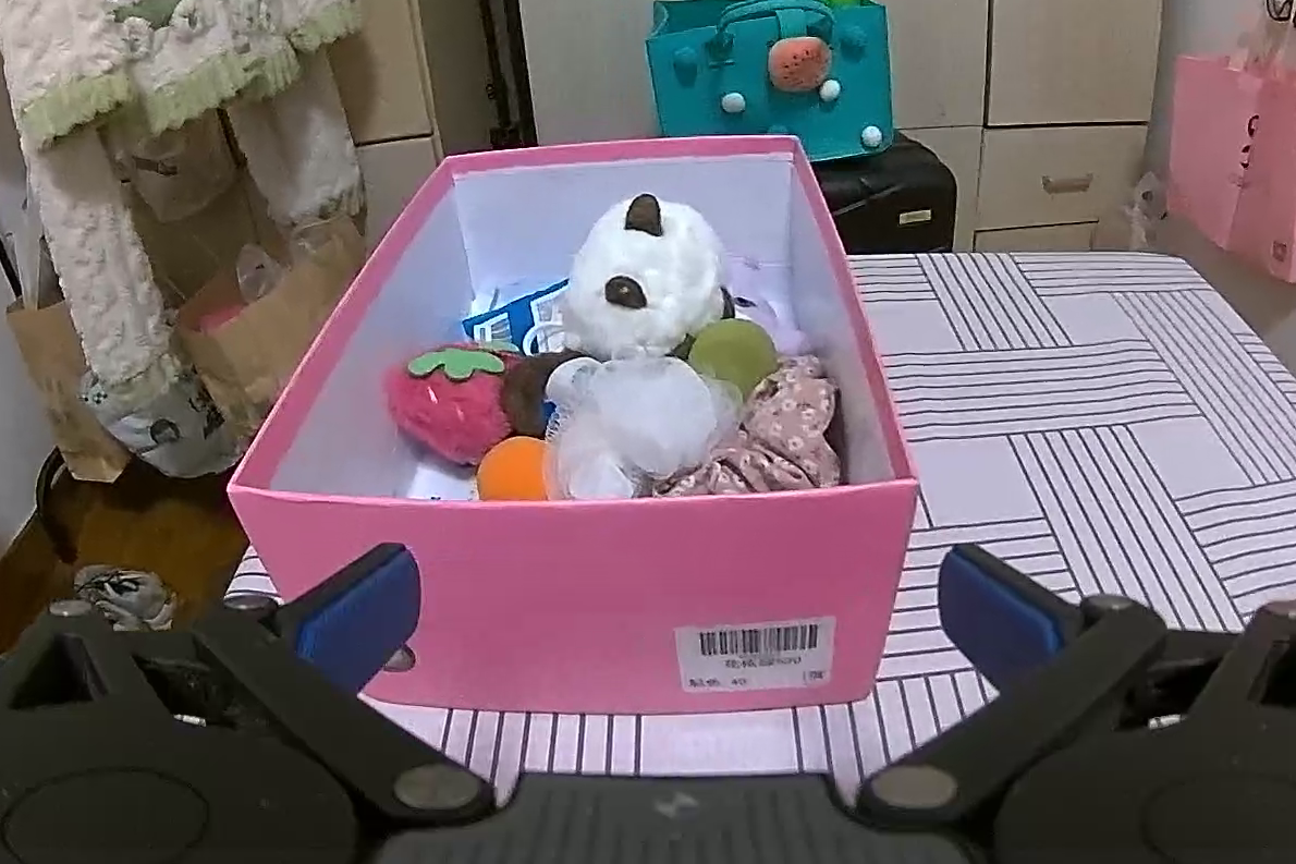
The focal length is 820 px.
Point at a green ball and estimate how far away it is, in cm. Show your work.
Pixel: (732, 354)
Edges: (707, 327), (761, 381)
Apparent size = √((761 − 707)² + (381 − 327)²) = 76 px
Actual size ≈ 3.6 cm
Distance = focal length × actual size ÷ apparent size = 820 × 3.6 ÷ 76 = 38.8 cm
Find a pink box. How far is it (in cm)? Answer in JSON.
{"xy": [576, 594], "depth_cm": 23.1}
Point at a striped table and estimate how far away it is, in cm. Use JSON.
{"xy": [1098, 432], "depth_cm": 38.2}
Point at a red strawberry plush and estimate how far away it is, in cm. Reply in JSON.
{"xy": [443, 399], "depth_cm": 35.5}
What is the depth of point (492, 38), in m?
1.32
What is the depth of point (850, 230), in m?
1.02
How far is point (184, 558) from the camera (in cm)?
120.9
